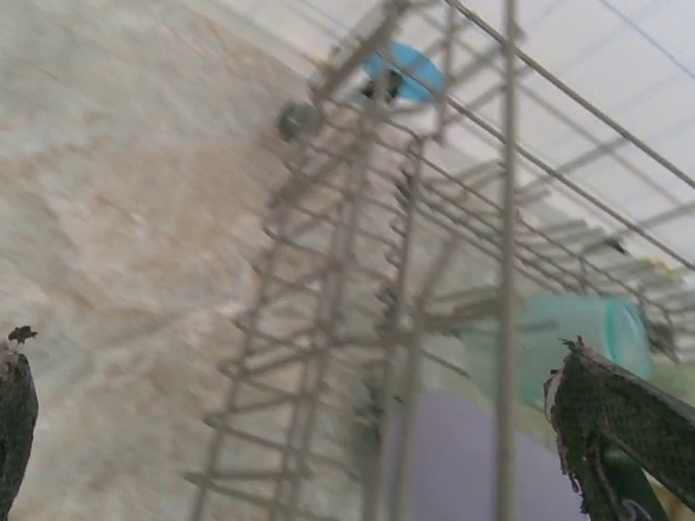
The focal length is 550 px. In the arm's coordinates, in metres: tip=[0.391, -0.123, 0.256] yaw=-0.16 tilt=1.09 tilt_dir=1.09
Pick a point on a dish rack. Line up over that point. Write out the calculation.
Dish rack: at (376, 213)
Spot straight below the gripper: (51, 463)
Offset right in the picture ≈ 0.231 m
Offset up in the picture ≈ 0.207 m
Picture right, in the arm's axes = (cos(yaw), sin(yaw)) = (cos(-0.16), sin(-0.16)) = (0.987, -0.159)
Picture up, in the arm's axes = (-sin(yaw), cos(yaw)) = (0.159, 0.987)
Move = offset right × picture right + offset up × picture up = 0.231 × (0.987, -0.159) + 0.207 × (0.159, 0.987) = (0.261, 0.168) m
New position = tip + move = (0.391, -0.123) + (0.261, 0.168) = (0.652, 0.045) m
Distance to move = √(0.261² + 0.168²) = 0.310 m
Lined up before the move (within 0.02 m)? 0.310 ≥ 0.02, so no
